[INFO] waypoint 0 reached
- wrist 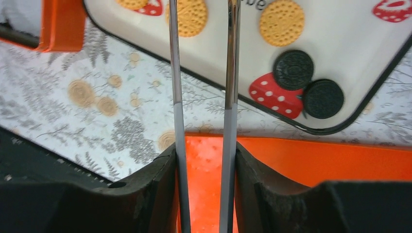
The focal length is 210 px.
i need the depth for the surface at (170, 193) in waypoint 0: 0.09 meters.
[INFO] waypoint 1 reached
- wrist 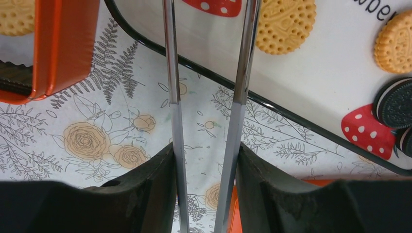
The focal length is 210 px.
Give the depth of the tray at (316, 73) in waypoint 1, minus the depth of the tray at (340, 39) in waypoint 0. -0.06 meters.
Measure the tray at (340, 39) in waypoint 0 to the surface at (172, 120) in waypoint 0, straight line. 0.23 meters.
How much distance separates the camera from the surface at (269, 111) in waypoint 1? 0.19 meters.
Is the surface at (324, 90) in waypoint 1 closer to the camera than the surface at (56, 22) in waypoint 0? Yes.
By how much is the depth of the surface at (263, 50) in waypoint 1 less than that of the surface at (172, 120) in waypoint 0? 0.14 meters.
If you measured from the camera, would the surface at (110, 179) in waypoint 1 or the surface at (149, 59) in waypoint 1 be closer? The surface at (149, 59) in waypoint 1.
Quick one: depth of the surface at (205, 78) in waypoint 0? 0.27 meters.
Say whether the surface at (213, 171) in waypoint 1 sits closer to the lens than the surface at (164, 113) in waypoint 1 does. No.
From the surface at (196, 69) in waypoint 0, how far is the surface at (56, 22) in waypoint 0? 0.16 meters.
